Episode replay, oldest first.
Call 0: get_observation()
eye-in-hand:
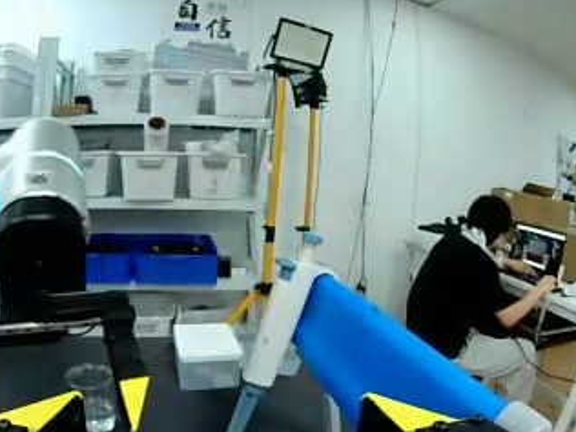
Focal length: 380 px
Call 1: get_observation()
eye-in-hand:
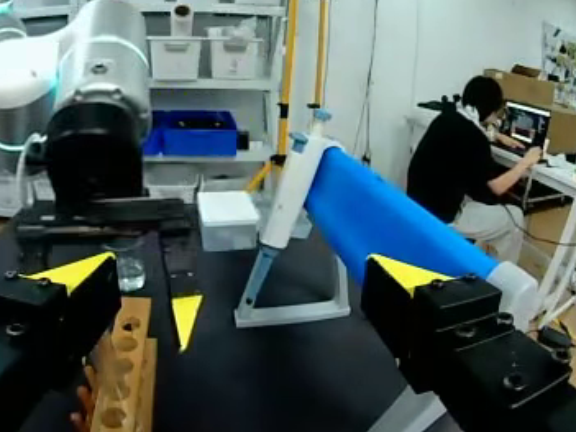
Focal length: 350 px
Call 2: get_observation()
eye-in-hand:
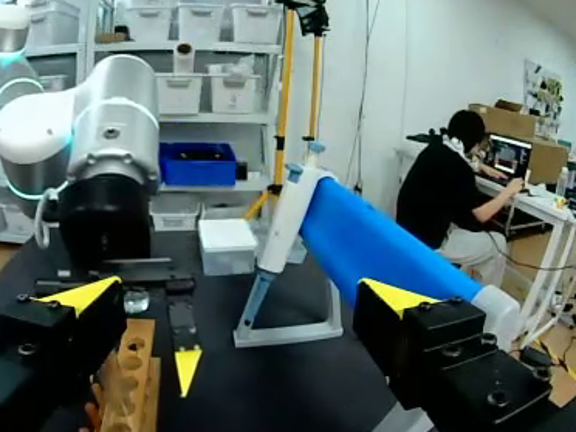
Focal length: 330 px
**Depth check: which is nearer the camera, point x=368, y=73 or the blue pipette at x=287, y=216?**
blue pipette at x=287, y=216

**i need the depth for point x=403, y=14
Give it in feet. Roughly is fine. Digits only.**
8

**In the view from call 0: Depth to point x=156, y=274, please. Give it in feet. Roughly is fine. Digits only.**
6

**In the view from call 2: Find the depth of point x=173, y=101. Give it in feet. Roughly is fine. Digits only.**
5

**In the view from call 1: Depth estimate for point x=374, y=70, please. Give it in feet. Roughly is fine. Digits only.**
8

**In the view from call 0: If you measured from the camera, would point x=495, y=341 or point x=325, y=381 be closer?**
point x=325, y=381

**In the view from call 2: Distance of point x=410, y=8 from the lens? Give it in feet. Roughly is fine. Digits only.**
8

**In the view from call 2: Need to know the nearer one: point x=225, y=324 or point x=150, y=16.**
point x=225, y=324

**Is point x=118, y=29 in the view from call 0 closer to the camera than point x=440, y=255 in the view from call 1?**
No.

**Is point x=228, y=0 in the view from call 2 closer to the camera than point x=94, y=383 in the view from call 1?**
No.

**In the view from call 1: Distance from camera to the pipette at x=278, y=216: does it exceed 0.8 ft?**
Yes.

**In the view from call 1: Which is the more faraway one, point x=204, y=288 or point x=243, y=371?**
point x=204, y=288

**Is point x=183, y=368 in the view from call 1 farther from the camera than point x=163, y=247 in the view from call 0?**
No.

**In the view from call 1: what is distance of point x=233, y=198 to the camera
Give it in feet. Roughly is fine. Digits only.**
2

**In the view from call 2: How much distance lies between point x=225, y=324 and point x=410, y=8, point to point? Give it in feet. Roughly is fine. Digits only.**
10

